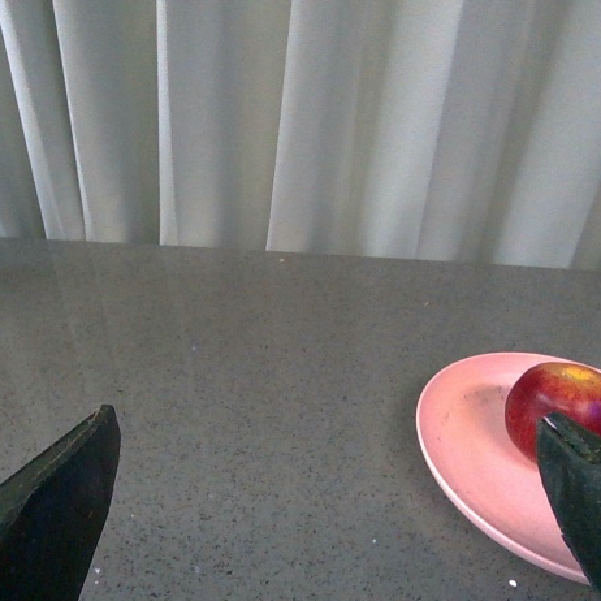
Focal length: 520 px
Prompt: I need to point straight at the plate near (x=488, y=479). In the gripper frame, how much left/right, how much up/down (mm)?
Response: right 151 millimetres / down 227 millimetres

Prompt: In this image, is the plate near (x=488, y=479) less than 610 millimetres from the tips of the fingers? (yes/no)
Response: yes

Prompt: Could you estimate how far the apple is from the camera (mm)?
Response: 367 millimetres

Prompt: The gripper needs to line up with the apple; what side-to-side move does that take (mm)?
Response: right 203 millimetres

